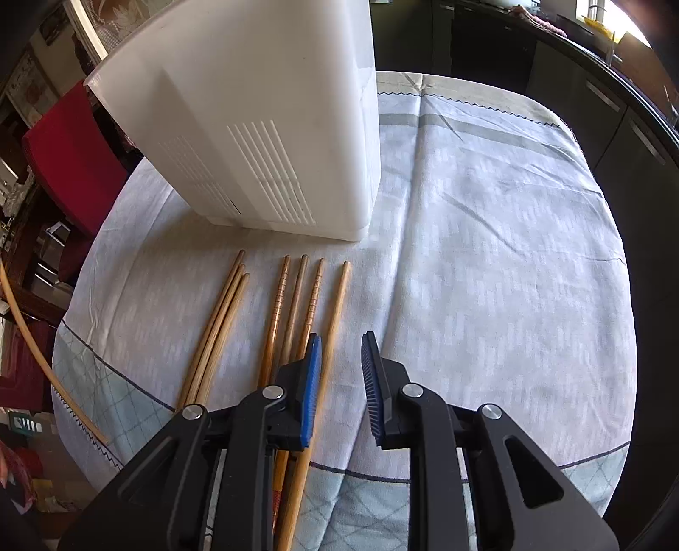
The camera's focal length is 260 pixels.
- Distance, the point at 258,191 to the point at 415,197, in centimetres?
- 10.6 centimetres
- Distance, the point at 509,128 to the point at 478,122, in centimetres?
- 3.8 centimetres
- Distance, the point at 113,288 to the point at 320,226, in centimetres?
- 22.5 centimetres
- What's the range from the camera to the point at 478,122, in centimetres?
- 20.2 centimetres
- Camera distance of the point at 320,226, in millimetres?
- 155 millimetres
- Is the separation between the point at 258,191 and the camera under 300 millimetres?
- yes
